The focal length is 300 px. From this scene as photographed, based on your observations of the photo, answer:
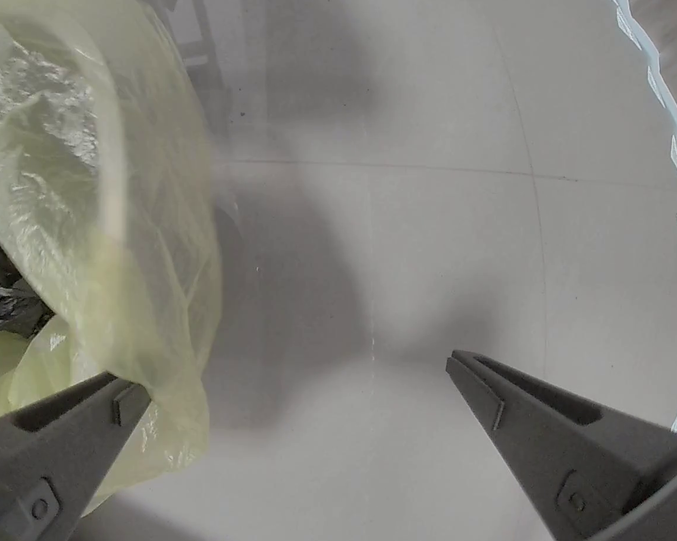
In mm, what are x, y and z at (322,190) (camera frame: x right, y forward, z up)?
(-17, 327, 87)

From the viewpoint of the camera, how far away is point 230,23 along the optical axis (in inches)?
11.76

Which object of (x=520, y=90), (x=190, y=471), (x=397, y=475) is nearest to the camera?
(x=190, y=471)

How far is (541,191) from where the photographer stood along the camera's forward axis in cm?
39.9

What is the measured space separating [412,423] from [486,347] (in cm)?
12.9

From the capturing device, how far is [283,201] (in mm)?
318

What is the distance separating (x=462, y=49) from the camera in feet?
1.23

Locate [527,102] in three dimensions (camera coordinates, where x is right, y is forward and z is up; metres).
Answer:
(0.313, 0.401, 0.251)

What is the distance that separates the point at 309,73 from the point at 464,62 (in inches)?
9.62

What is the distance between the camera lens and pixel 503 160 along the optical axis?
0.38 metres

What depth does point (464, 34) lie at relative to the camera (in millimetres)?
378

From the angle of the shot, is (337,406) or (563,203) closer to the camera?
(337,406)

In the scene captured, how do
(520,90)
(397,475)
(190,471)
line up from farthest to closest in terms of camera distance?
1. (520,90)
2. (397,475)
3. (190,471)

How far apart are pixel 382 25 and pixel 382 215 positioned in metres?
0.28

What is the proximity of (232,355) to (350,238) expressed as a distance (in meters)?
0.18

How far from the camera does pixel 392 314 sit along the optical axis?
34.5cm

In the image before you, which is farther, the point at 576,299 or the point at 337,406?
the point at 576,299

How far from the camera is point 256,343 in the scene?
31.3cm

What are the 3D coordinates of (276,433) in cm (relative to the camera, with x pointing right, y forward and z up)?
(-6.4, 31.8, -18.1)

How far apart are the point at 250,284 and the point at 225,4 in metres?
0.38

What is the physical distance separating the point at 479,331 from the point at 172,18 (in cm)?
57.7

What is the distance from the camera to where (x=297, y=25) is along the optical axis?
0.32m
